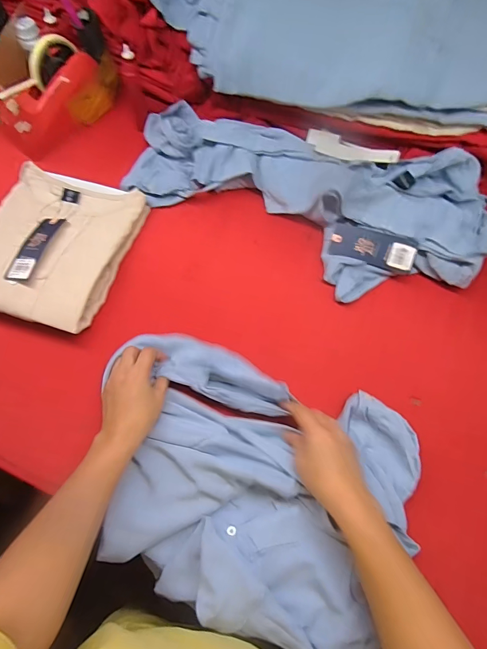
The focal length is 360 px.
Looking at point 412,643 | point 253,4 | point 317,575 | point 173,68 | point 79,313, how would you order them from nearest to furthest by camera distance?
point 412,643
point 317,575
point 79,313
point 253,4
point 173,68

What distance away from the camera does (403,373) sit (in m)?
0.51

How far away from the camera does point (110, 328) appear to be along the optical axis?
528mm

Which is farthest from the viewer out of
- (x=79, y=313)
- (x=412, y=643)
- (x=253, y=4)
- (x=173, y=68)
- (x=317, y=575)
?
(x=173, y=68)

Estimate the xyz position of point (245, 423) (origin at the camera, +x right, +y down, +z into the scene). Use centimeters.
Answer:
(0.1, 12.7, 44.8)

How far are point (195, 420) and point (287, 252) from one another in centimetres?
30.3

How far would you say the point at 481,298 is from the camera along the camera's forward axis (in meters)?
0.57

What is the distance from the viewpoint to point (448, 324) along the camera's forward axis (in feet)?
1.79

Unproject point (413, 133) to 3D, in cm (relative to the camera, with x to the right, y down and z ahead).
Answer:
(25.6, -28.7, 58.9)

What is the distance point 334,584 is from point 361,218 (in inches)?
19.04

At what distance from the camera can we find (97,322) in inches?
20.56

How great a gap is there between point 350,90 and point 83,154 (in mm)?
466

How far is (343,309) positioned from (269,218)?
193 mm

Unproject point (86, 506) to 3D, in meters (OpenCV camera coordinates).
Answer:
(-0.162, 0.188, 0.343)

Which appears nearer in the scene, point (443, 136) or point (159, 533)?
point (159, 533)

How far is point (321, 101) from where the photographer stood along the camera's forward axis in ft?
1.87

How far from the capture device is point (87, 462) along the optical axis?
1.213 feet

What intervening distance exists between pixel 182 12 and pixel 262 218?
341 mm

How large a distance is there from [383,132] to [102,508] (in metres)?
0.67

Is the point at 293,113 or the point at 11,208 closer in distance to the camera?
the point at 11,208

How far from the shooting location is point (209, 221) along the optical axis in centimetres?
59.5

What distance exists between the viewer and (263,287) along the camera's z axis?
573mm

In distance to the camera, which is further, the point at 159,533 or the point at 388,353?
the point at 388,353
